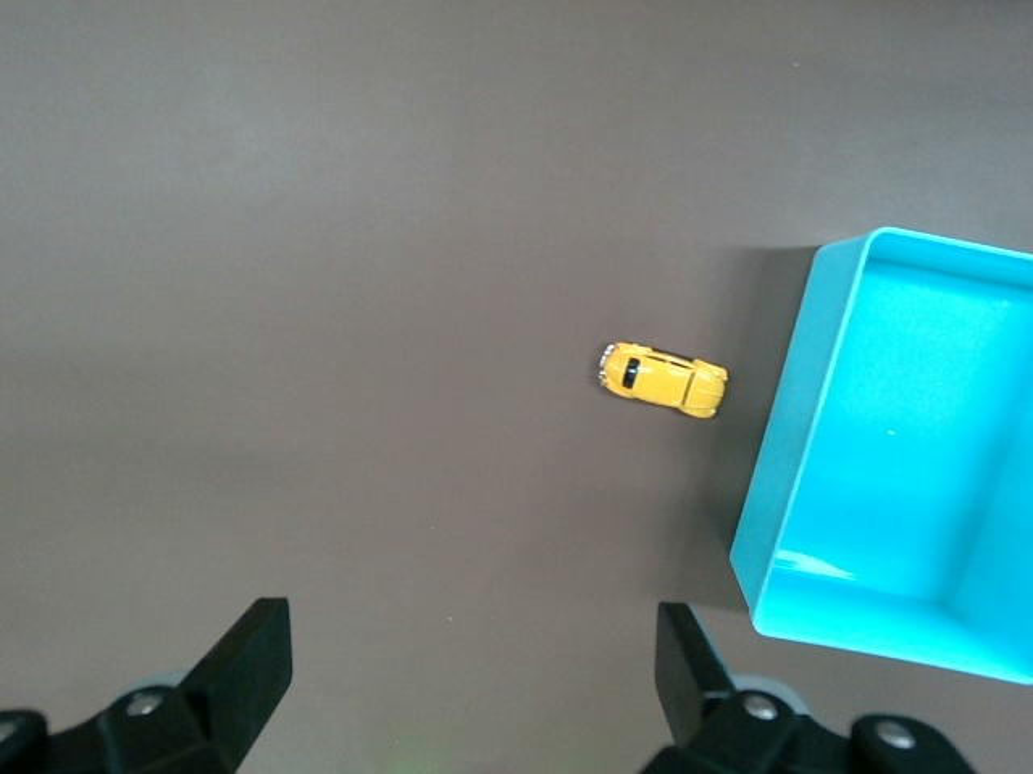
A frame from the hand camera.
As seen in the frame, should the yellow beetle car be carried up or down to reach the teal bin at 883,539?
Down
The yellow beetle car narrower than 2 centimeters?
No
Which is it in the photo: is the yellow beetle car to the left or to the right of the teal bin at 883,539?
Left
